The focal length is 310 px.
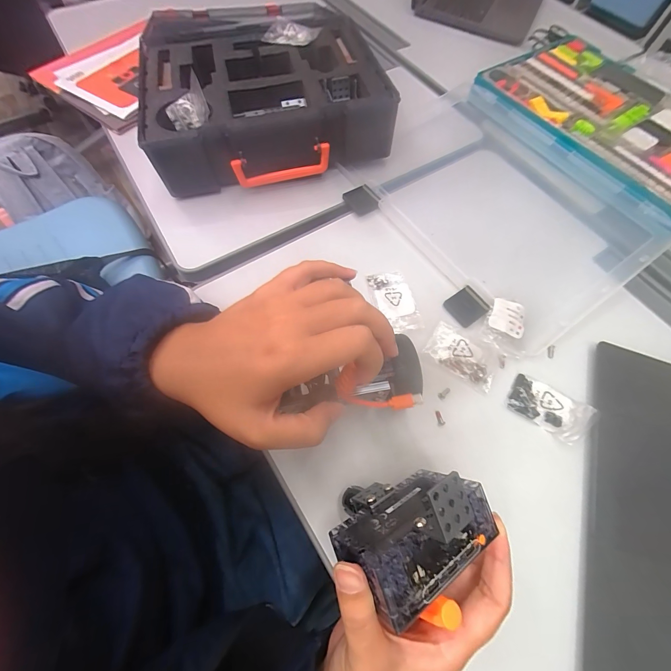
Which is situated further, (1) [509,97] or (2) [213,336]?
(1) [509,97]

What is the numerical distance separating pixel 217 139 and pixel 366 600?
16.91 inches

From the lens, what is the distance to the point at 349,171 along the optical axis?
421 mm

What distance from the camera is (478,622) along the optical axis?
0.18 meters

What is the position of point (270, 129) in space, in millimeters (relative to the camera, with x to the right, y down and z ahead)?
(-74, -235, 351)

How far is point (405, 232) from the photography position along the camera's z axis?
0.39 metres

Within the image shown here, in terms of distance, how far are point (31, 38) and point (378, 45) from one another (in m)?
1.02

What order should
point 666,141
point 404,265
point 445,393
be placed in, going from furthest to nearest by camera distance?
point 666,141 → point 404,265 → point 445,393

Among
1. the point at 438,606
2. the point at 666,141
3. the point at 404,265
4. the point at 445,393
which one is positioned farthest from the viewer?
the point at 666,141

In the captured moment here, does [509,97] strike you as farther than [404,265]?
Yes

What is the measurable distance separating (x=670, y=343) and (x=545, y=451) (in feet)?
0.65

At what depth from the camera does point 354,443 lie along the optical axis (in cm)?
29.7

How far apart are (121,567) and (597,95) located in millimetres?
813

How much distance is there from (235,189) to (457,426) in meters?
0.39

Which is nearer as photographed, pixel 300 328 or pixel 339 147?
pixel 300 328

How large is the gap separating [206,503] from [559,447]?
38.5cm

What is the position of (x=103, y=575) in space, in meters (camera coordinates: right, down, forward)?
(-0.162, 0.167, 0.215)

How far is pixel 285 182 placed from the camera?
1.341 ft

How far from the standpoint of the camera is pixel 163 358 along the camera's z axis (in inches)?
7.81

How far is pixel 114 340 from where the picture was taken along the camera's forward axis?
0.21 m

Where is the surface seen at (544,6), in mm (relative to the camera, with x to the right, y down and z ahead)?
(437, -687, 652)

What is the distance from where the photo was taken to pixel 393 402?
9.84 inches

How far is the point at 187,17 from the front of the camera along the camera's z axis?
56.2 cm
